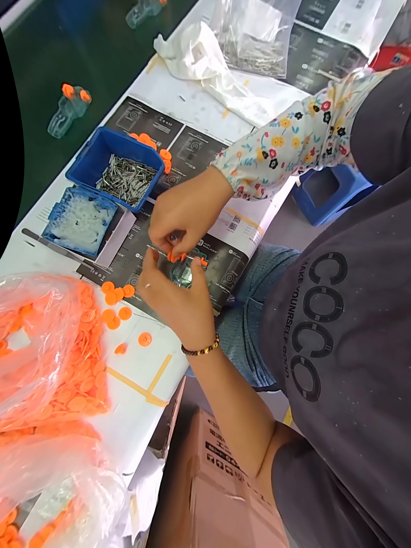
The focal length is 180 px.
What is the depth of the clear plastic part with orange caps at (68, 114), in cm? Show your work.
Edge pixels: (78, 86), (60, 139)
Actual size across the line of sight ≈ 12.0 cm
Size in pixels = √((78 − 60)² + (139 − 86)²) = 56 px
Depth = focal length × actual size ÷ size in pixels = 180 × 12.0 ÷ 56 = 38.6 cm
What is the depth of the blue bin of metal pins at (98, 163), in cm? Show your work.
Edge pixels: (81, 149), (154, 186)
Actual size across the line of sight ≈ 14.7 cm
Size in pixels = √((154 − 81)² + (186 − 149)²) = 82 px
Depth = focal length × actual size ÷ size in pixels = 180 × 14.7 ÷ 82 = 32.3 cm
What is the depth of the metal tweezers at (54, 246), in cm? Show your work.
Edge pixels: (21, 230), (89, 264)
Actual size across the line of sight ≈ 13.8 cm
Size in pixels = √((89 − 21)² + (264 − 230)²) = 76 px
Depth = focal length × actual size ÷ size in pixels = 180 × 13.8 ÷ 76 = 32.7 cm
